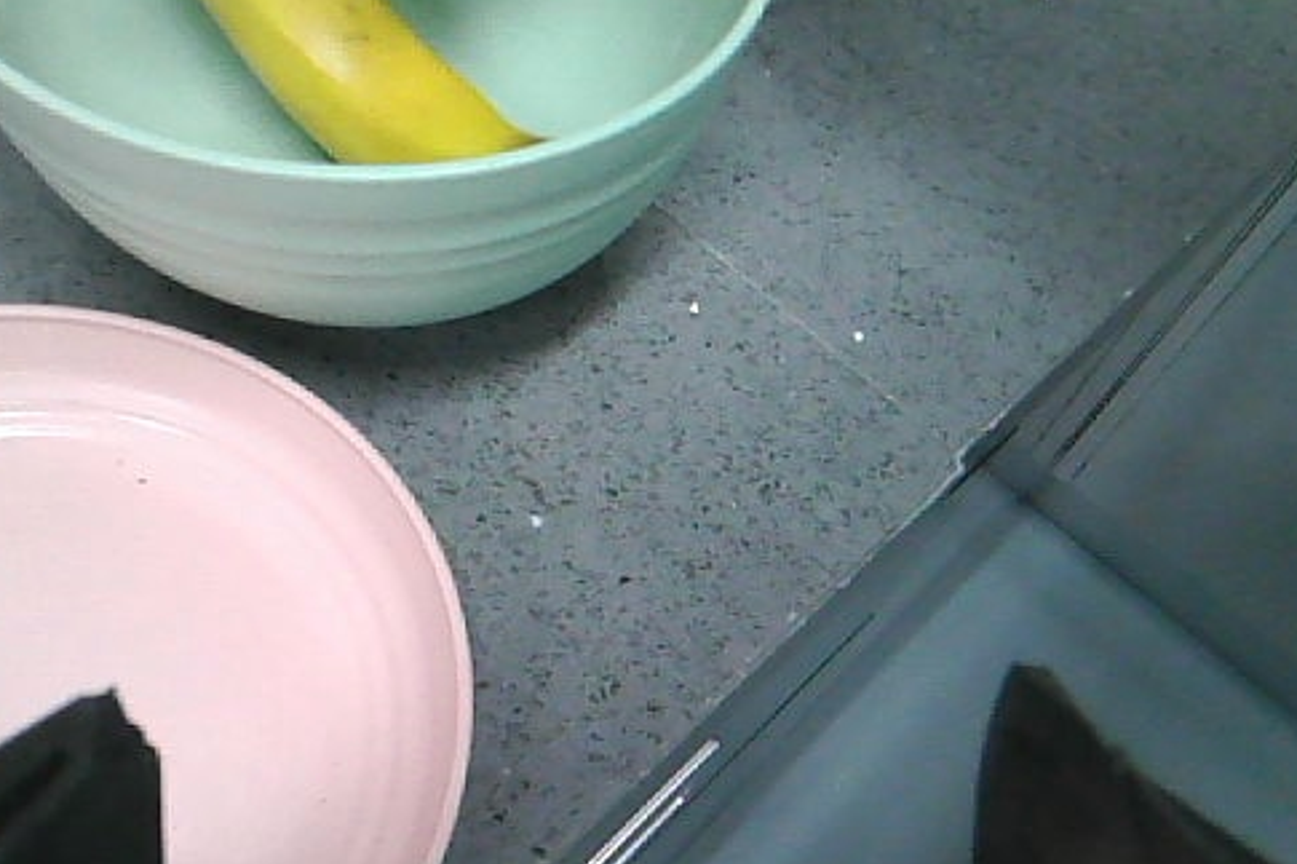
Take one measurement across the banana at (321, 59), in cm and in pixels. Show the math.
Real size ≈ 3.7 cm
Edge pixels: (278, 101), (383, 1)
Apparent size = √((383 - 278)² + (101 - 1)²) = 145 px
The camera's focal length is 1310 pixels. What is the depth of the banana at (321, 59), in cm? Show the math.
Distance = focal length · real size / apparent size = 1310 · 3.7 / 145 = 33.4 cm
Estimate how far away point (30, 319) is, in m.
0.310
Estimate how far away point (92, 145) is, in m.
0.255
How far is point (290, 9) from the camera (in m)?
0.331
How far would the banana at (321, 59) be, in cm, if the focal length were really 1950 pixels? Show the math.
Distance = focal length · real size / apparent size = 1950 · 3.7 / 145 = 49.8 cm
